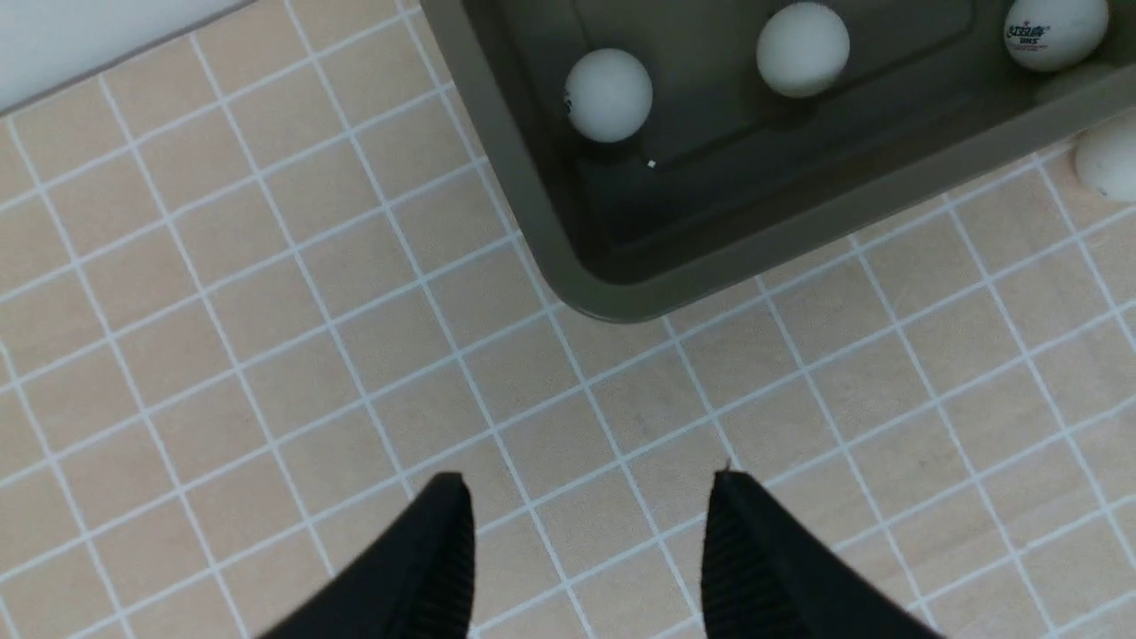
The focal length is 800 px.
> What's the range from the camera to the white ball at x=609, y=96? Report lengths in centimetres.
35.0 cm
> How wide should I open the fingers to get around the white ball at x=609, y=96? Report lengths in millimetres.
40 mm
